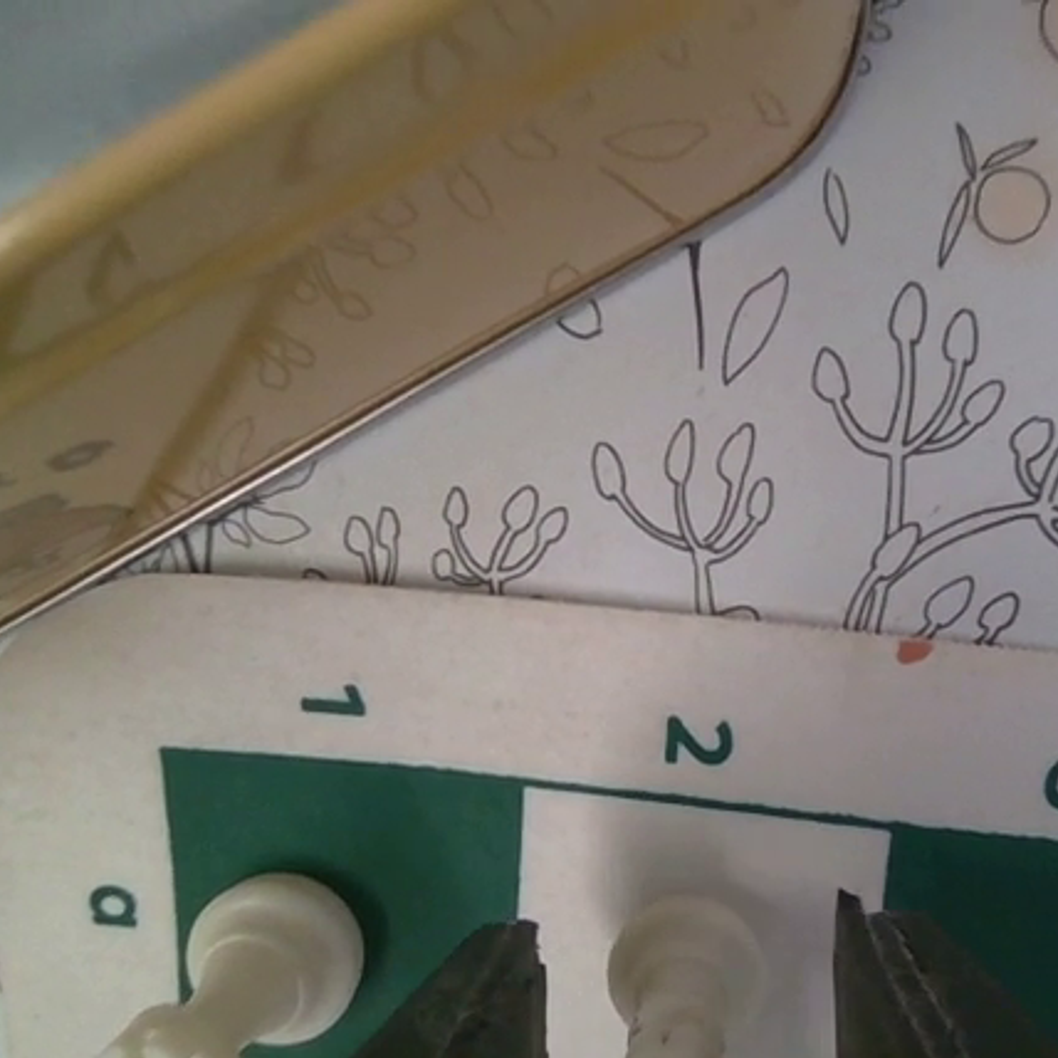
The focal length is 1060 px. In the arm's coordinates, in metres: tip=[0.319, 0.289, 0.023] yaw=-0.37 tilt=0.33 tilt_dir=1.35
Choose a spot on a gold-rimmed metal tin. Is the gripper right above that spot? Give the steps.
Gold-rimmed metal tin: at (463, 149)
Spot straight below the gripper: (710, 979)
Offset right in the image: about -0.012 m
Offset up in the image: about 0.064 m
Image right, in the arm's axes = (cos(yaw), sin(yaw)) = (cos(-0.37), sin(-0.37)) = (0.932, -0.362)
Image up, in the arm's axes = (-sin(yaw), cos(yaw)) = (0.362, 0.932)
Move = offset right * image right + offset up * image up = -0.012 * (0.932, -0.362) + 0.064 * (0.362, 0.932) = (0.012, 0.064) m
Goal = tip + move = (0.319, 0.289) + (0.012, 0.064) = (0.331, 0.353) m
Distance to move = sqrt(0.012^2 + 0.064^2) = 0.065 m
Lined up (within 0.02 m)? 0.065 >= 0.02, so no
